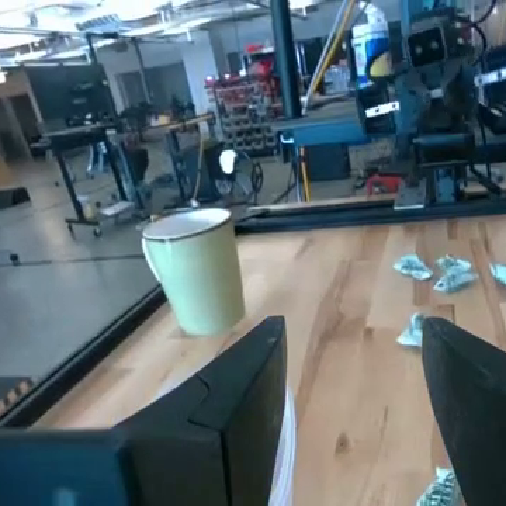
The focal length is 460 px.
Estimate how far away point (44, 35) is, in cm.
351.7
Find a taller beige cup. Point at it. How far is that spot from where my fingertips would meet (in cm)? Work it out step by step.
Where the fingertips would meet: at (357, 337), depth ≈ 11.0 cm
Taller beige cup: at (200, 271), depth ≈ 39.1 cm
Forward = object depth − fingertip depth = 39.1 − 11.0 = 28.1 cm
Right of the fingertips ≈ -10.8 cm
Down from the fingertips ≈ -0.6 cm
Distance = √(forward² + right² + down²) = √(28.1² + (-10.8)² + (-0.6)²) = 30.1 cm
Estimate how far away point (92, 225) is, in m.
3.38
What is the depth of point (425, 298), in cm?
38.6
